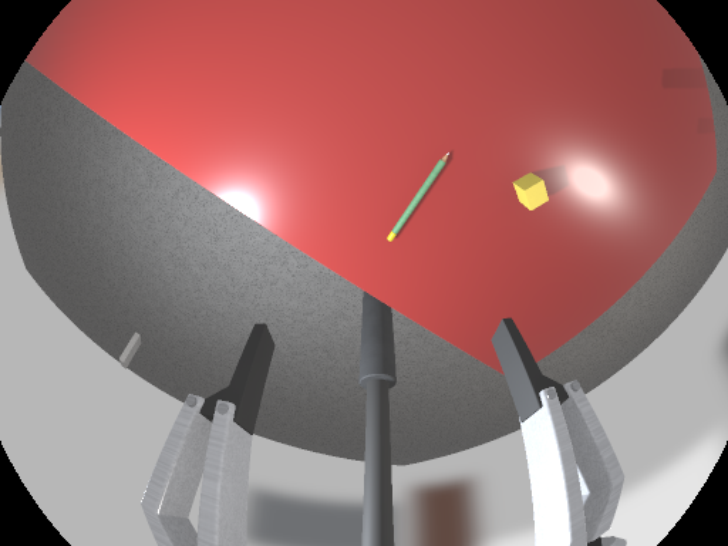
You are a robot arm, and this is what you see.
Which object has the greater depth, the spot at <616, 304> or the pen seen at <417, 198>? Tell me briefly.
Looks like the spot at <616, 304>.
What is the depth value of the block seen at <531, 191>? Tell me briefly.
Looks like 25.4 cm.
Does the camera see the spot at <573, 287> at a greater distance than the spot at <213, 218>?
no
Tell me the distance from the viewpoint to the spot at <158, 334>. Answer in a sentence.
Its depth is about 166.6 cm.
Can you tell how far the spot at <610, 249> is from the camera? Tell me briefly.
Estimated at 32.7 cm.
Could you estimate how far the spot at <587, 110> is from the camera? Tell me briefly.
Around 19.4 cm.
